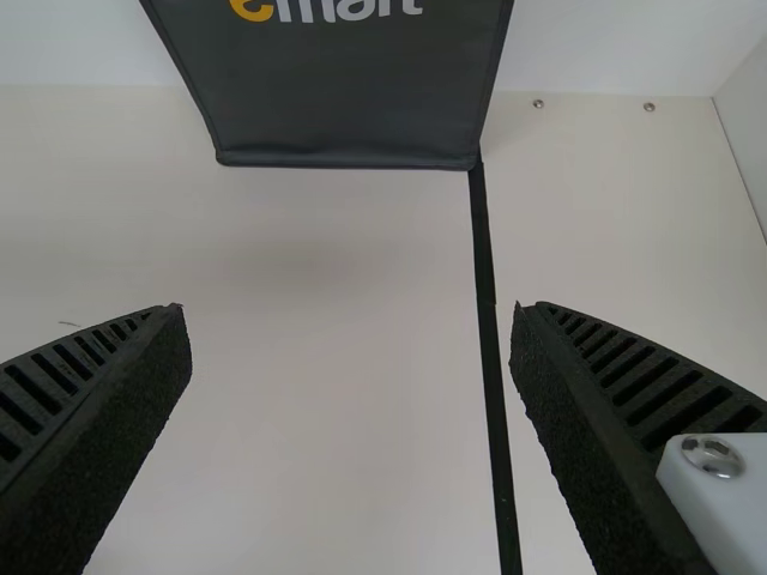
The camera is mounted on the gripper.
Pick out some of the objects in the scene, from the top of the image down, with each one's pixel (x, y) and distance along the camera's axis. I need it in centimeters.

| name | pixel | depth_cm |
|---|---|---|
| black emart bag | [287, 83] | 43.4 |
| black strap | [496, 417] | 42.3 |

